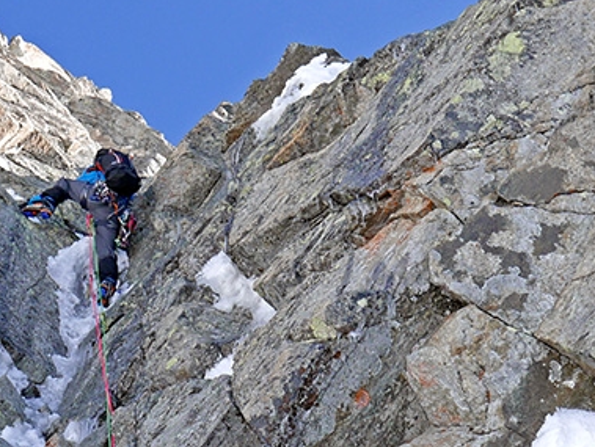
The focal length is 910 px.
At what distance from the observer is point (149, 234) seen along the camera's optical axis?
770 inches

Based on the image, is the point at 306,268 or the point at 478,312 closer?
the point at 478,312

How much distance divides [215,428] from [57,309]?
780cm

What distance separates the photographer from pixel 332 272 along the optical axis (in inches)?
439

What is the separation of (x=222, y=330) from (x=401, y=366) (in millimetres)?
3954

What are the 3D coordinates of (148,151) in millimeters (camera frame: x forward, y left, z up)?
(38516, 6437, 3109)

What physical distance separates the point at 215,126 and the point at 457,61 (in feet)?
40.3

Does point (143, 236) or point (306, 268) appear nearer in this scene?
point (306, 268)

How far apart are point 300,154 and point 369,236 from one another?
552 cm

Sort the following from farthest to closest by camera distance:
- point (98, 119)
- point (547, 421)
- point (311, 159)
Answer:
point (98, 119) > point (311, 159) > point (547, 421)

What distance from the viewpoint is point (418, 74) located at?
13.3 metres

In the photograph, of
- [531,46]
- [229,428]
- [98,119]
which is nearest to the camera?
[229,428]

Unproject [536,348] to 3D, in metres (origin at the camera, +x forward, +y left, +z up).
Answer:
(8.80, -2.15, -1.15)

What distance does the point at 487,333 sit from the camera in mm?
9087

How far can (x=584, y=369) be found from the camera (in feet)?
28.0

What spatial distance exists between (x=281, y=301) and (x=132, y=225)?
7.95 m

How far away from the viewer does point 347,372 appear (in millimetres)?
9599

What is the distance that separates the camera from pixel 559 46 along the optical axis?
11.6 metres

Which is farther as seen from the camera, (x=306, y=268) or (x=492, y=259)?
(x=306, y=268)

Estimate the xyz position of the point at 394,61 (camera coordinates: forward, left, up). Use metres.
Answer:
(17.03, -1.73, 2.97)

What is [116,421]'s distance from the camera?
1168cm

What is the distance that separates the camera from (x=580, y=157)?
10321 mm

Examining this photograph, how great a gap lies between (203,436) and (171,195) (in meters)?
10.9
